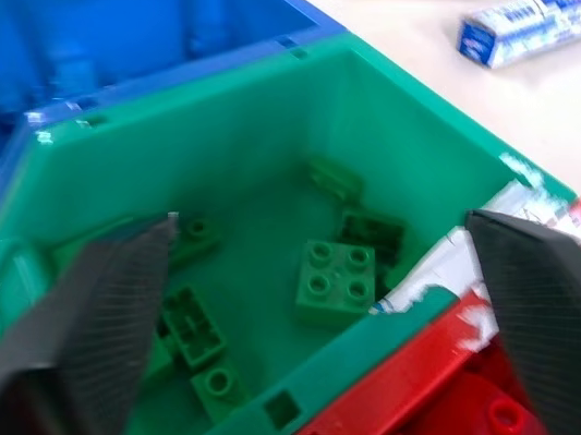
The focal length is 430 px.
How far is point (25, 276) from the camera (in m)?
0.137
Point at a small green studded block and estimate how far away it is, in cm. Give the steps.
Location: (337, 273)
Edges: (332, 326), (342, 245)
Apparent size = sqrt((342 - 332)**2 + (326 - 245)**2) = 82 px
Actual size ~ 3.4 cm
Distance = focal length * actual size / apparent size = 430 * 3.4 / 82 = 17.8 cm
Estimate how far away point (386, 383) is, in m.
0.107
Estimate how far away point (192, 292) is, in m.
0.166
